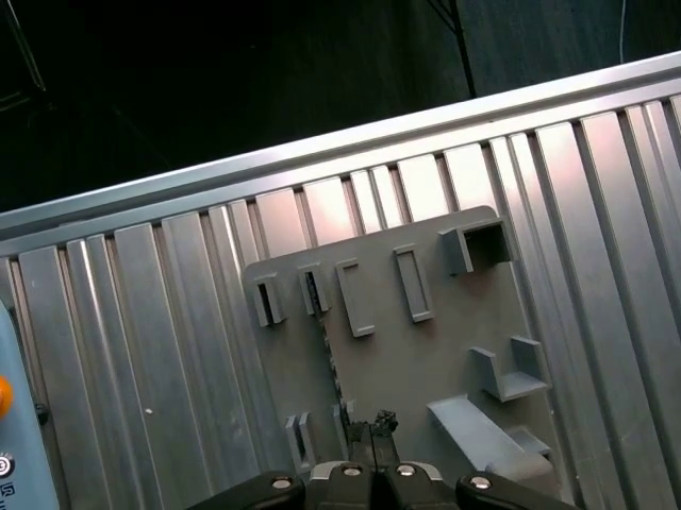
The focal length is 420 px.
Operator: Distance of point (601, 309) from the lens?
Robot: I'd say 342 millimeters.
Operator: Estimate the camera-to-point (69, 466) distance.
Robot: Approximately 330 millimeters.
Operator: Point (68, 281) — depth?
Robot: Somewhere near 339 millimeters.
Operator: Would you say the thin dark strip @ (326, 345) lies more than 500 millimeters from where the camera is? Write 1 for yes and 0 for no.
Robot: 0
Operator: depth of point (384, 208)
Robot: Roughly 343 millimeters from the viewpoint.
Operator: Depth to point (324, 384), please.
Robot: 330 millimeters.
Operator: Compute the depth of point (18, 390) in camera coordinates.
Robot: Roughly 302 millimeters from the viewpoint.
